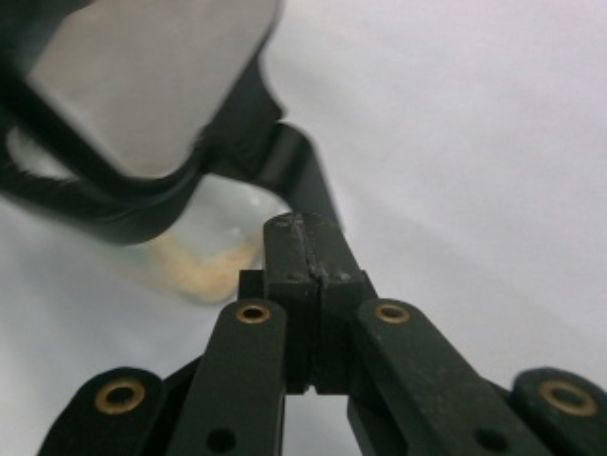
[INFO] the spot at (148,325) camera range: 16.9 centimeters
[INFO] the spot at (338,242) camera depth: 8.9 centimeters
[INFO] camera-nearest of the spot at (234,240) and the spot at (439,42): the spot at (234,240)
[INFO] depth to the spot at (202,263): 17.8 centimeters
